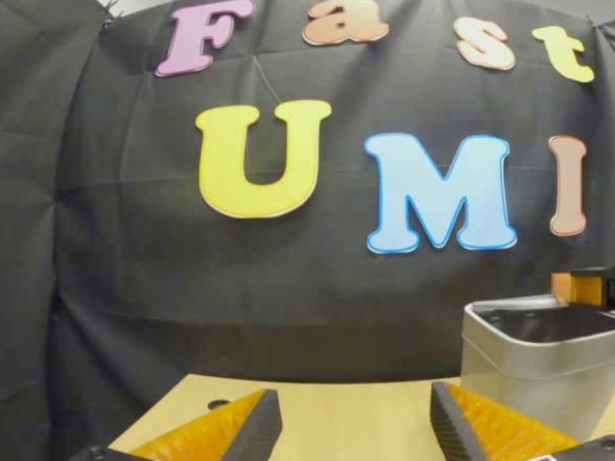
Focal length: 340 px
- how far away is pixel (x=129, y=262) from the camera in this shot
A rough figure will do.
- 81 cm.
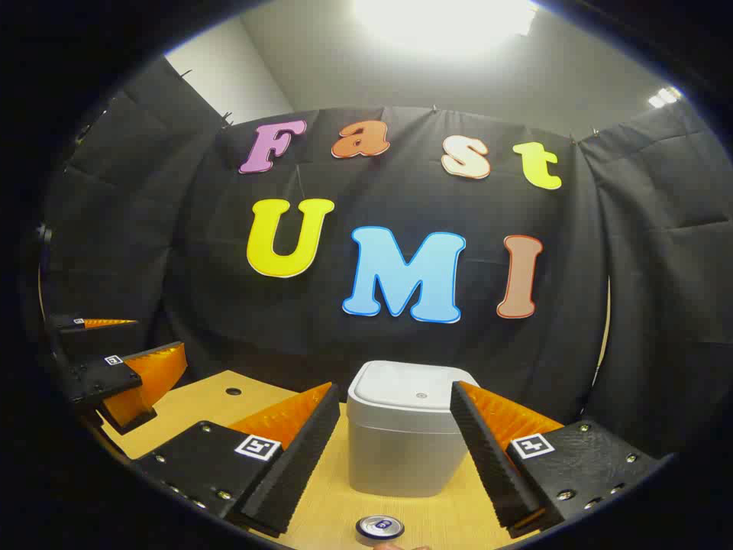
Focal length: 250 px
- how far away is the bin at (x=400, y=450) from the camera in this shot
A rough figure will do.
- 24 cm.
